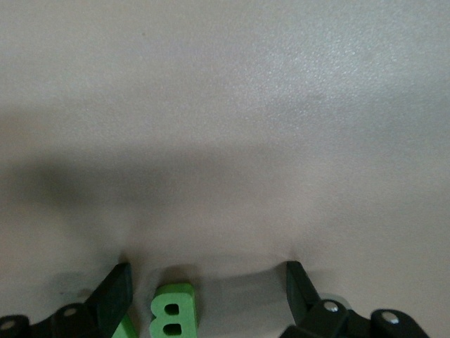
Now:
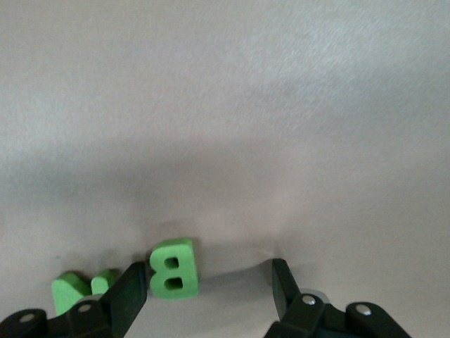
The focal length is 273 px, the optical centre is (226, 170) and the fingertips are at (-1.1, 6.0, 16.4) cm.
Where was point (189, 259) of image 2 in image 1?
[189, 306]
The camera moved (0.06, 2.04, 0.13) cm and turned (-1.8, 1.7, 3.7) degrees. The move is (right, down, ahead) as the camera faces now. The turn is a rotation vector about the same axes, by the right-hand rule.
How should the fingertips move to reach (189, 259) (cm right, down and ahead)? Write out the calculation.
Same point in image 1: (189, 306)
Lens distortion: small
Corrected for the turn = (189, 306) rotated by (1.8, -1.7, -3.7) degrees = (190, 298)
Disparity in y = 298 - 259 = 39 px
Pixels from centre = 298 - 170 = 128 px
Depth = (focal length * move down - pixels from centre * move ahead) / disparity = (273 * 2.04 - 128 * 0.13) / 39 = (556.92 - 16.64) / 39 = 540.28 / 39 = 13.9 cm
Right of the camera = (x - centre x) * depth / focal length = (189 - 226) * 13.9 / 273 = -1.9 cm
Down from the camera = (y - centre y) * depth / focal length = (259 - 170) * 13.9 / 273 = 4.5 cm
From the fingertips = (right, down, depth) - fingertips = (-1.9, 4.5, 13.9) - (-1.1, 6.0, 16.4) = (-0.8, -1.5, -2.5) cm
Would closing now pinch that exact spot? maybe
